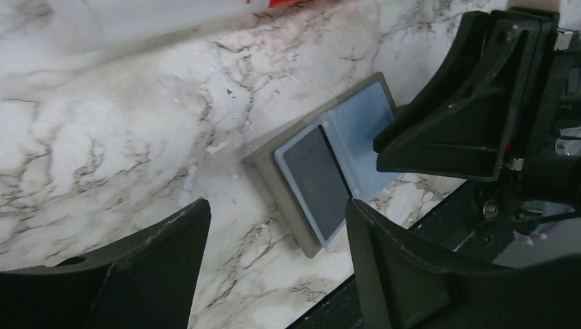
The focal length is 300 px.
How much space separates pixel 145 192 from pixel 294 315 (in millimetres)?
173

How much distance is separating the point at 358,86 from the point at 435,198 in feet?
0.545

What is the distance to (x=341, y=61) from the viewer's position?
0.269 metres

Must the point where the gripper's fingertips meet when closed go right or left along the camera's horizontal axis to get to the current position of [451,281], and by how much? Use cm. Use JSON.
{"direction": "right", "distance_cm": 3.6}

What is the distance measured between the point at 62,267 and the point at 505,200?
46.3 centimetres

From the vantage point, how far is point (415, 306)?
7.0 cm

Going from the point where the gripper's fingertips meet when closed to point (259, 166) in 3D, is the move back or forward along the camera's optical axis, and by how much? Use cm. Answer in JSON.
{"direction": "forward", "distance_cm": 7.4}

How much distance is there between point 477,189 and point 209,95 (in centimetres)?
34.2

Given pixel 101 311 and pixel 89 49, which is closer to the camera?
pixel 101 311

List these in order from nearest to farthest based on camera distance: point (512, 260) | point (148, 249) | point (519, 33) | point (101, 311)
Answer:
point (101, 311) → point (148, 249) → point (519, 33) → point (512, 260)

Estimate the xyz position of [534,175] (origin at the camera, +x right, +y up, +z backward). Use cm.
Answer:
(30.5, -1.0, -37.2)

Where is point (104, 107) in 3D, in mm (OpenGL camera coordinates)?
(-124, 40, -193)

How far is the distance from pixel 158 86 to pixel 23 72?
7.3 centimetres

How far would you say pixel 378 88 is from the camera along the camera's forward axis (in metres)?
0.278

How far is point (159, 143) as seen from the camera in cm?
21.0

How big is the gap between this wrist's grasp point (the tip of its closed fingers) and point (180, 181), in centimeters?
10.3

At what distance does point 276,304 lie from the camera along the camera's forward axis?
0.265m

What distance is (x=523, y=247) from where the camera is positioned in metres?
0.432

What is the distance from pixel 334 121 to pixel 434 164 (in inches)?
3.50

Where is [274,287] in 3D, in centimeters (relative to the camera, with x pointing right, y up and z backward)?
(-1.7, -10.6, -26.2)

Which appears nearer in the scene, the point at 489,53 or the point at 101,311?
the point at 101,311

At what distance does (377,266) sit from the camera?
3.86 inches

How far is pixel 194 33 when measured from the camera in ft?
0.696

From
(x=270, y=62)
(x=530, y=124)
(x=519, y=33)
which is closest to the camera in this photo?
(x=519, y=33)

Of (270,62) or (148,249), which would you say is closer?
(148,249)

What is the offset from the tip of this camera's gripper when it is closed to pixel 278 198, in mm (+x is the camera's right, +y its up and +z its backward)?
(-4, -5, -81)

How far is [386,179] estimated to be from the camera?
0.296 m
